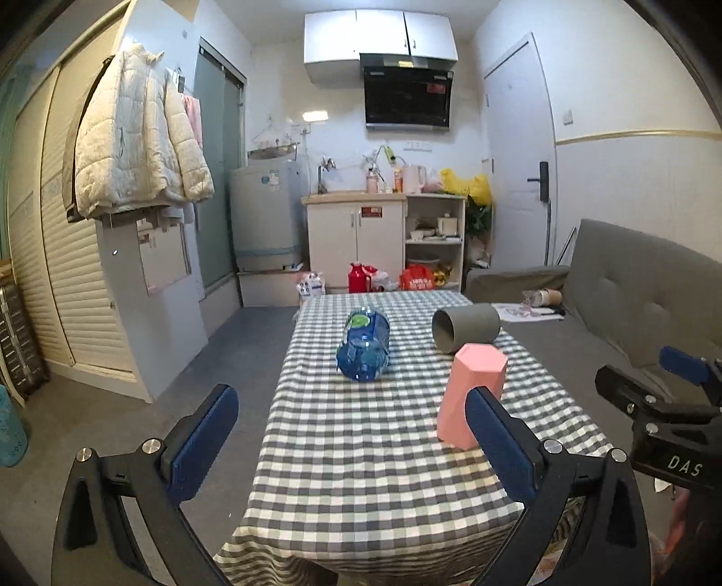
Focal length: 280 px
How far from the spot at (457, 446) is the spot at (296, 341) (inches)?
Around 12.6 in

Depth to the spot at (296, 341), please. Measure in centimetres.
Around 47.4 cm

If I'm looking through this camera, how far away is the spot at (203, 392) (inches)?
Around 42.8 in

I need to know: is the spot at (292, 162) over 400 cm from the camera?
No

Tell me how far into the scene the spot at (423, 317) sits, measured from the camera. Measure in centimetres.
Around 55.0 cm

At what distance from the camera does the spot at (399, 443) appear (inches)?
Around 10.2 in

